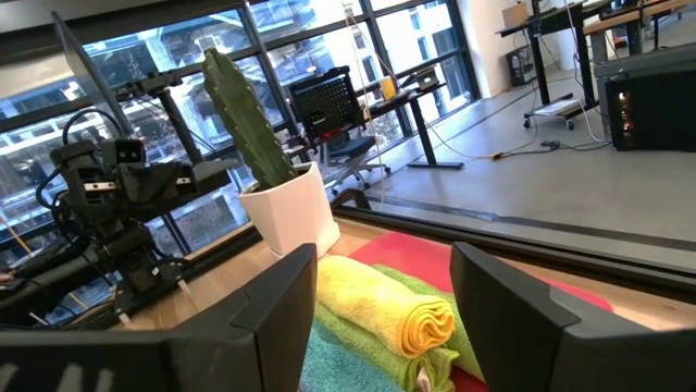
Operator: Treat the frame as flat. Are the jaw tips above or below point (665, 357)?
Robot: above
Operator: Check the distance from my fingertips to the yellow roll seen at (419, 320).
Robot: 0.158 m
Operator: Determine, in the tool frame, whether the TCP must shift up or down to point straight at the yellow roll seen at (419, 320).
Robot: down
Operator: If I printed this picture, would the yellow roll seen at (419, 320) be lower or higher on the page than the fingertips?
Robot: lower
